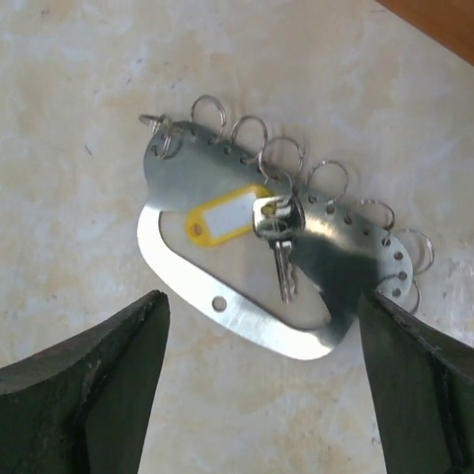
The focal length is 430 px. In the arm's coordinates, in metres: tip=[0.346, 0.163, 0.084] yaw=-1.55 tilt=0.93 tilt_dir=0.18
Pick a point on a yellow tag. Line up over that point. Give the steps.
Yellow tag: pixel (218, 221)
Going straight down, the gripper lands at: (294, 287)
Gap right in the image ≈ -0.039 m
Gap up in the image ≈ 0.033 m
Image right, in the arm's axes = (cos(yaw), sin(yaw)) = (cos(-1.55), sin(-1.55)) = (0.021, -1.000)
Image up, in the arm's axes = (-sin(yaw), cos(yaw)) = (1.000, 0.021)
Move = gap right × image right + gap up × image up = -0.039 × (0.021, -1.000) + 0.033 × (1.000, 0.021) = (0.032, 0.040) m
Goal = tip + move = (0.346, 0.163) + (0.032, 0.040) = (0.378, 0.203) m
Distance to move = √(0.032² + 0.040²) = 0.051 m
Lined up to begin with (within 0.02 m)? 0.051 ≥ 0.02, so no
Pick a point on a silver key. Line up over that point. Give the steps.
Silver key: pixel (276, 211)
Going straight down, the gripper lands at: (294, 287)
Gap right in the image ≈ -0.008 m
Gap up in the image ≈ 0.037 m
Image right, in the arm's axes = (cos(yaw), sin(yaw)) = (cos(-1.55), sin(-1.55)) = (0.021, -1.000)
Image up, in the arm's axes = (-sin(yaw), cos(yaw)) = (1.000, 0.021)
Move = gap right × image right + gap up × image up = -0.008 × (0.021, -1.000) + 0.037 × (1.000, 0.021) = (0.037, 0.009) m
Goal = tip + move = (0.346, 0.163) + (0.037, 0.009) = (0.383, 0.172) m
Distance to move = √(0.037² + 0.009²) = 0.038 m
Lined up to begin with (within 0.02 m)? 0.038 ≥ 0.02, so no
